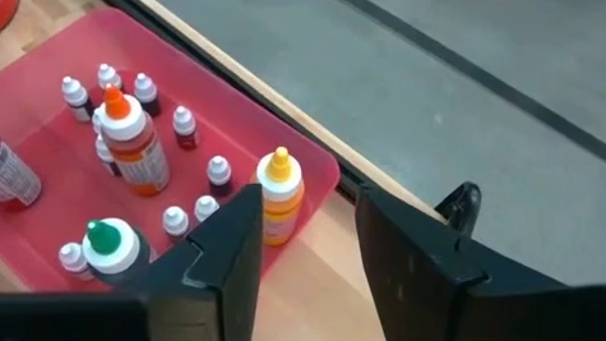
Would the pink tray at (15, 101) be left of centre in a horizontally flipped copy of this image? no
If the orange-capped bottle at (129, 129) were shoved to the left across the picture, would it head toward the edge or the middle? the edge
